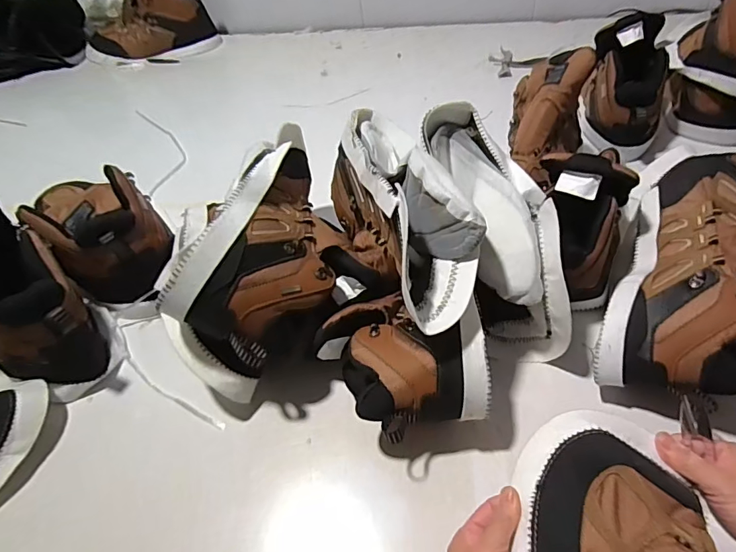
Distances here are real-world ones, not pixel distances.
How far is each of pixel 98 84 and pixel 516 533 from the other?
1.203 m

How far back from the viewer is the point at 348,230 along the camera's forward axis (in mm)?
571

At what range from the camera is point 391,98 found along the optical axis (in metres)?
0.917

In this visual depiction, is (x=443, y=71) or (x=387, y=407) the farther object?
(x=443, y=71)

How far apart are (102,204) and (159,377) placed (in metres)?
0.209

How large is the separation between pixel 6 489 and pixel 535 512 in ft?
1.577

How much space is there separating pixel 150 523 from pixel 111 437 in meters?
0.111

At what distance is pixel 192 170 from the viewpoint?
2.728 ft

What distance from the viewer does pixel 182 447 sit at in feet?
1.591

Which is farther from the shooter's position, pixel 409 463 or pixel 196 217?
pixel 196 217

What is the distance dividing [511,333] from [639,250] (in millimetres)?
160

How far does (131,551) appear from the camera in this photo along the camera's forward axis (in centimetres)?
42.1

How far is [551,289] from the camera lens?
431mm

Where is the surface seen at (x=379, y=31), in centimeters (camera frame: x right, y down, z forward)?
(3.6, -56.4, 114.0)

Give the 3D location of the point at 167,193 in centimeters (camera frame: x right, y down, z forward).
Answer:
(-30.4, -12.5, 78.6)

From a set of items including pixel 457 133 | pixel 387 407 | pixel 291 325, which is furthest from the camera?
pixel 457 133

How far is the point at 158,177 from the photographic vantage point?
2.669ft

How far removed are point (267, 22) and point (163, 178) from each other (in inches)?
23.51

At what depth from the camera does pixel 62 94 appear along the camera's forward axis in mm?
1115

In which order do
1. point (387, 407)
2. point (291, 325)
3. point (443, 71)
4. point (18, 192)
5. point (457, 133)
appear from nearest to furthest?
point (387, 407)
point (291, 325)
point (457, 133)
point (18, 192)
point (443, 71)

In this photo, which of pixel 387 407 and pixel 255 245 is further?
pixel 255 245

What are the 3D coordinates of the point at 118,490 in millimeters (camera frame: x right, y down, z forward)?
(-230, 202, 460)

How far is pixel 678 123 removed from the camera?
732mm
